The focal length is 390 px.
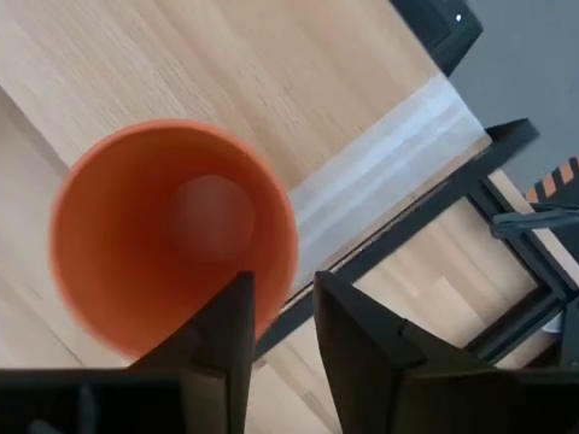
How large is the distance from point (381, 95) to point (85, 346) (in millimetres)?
352

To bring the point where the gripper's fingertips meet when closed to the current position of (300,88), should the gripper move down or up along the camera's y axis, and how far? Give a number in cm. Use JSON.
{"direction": "up", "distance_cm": 9.2}

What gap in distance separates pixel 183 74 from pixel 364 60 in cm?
10.2

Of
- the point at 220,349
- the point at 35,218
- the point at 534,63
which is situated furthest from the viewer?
the point at 534,63

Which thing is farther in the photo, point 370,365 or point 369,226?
point 369,226

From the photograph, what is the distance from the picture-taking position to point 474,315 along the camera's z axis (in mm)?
395

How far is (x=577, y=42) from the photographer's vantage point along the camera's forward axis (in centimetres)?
113.3

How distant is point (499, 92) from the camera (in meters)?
1.13

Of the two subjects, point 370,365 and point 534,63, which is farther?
point 534,63

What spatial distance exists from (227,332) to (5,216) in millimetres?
391

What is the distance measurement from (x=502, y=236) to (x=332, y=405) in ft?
0.74

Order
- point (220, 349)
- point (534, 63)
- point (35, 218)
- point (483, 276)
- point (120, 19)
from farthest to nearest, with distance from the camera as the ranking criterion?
1. point (534, 63)
2. point (483, 276)
3. point (35, 218)
4. point (120, 19)
5. point (220, 349)

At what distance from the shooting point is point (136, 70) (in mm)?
215

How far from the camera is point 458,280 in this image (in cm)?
39.0

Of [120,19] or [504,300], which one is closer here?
[120,19]

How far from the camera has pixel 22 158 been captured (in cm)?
35.3

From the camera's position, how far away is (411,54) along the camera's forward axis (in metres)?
0.22

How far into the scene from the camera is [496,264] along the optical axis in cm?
38.9

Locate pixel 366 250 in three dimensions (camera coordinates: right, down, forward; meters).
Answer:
(0.037, 0.016, 0.196)

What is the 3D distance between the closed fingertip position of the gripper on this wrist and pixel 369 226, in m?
0.13

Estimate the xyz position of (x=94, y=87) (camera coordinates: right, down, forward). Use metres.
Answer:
(-0.111, -0.074, 0.213)

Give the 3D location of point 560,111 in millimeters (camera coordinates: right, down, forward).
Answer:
(744, -291, 1148)

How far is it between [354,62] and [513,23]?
114.3 centimetres

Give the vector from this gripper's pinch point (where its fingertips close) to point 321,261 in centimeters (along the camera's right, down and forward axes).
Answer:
(1.8, 0.6, 12.1)

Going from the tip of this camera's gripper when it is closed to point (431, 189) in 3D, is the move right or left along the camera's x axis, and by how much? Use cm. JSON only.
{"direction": "right", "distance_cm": 8.0}

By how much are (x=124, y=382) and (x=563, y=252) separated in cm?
44.8

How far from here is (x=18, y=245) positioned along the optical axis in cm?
35.7
